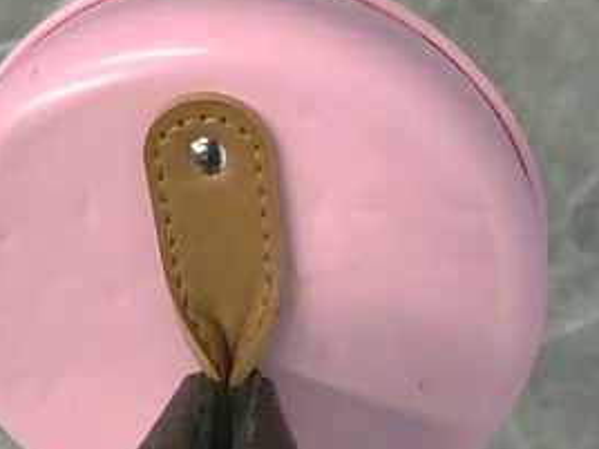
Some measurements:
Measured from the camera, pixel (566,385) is 40.6 centimetres away.
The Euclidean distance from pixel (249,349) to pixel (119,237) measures 2.7 centimetres.
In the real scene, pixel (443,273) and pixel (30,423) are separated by 7.7 centimetres, point to point.
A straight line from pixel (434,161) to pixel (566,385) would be 30.6 centimetres long.
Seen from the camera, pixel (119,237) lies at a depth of 13.7 centimetres.
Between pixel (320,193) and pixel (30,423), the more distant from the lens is pixel (30,423).
